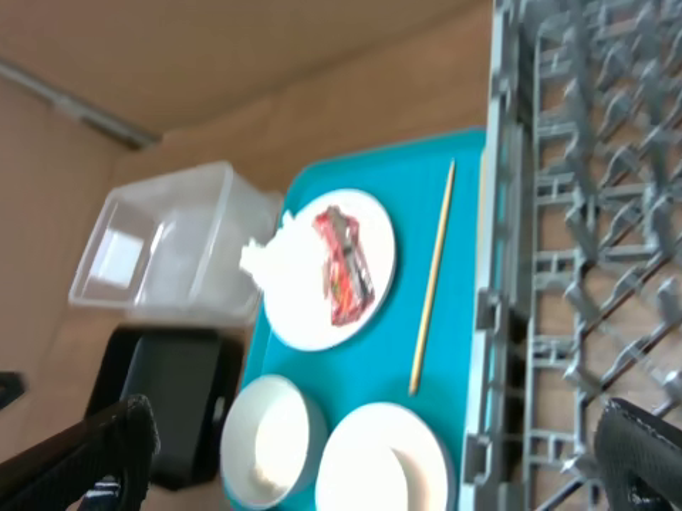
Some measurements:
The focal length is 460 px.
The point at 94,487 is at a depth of 80 mm.
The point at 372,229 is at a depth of 499 mm.
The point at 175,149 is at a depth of 916 mm.
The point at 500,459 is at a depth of 310 mm.
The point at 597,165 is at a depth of 381 mm.
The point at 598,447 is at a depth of 91 mm.
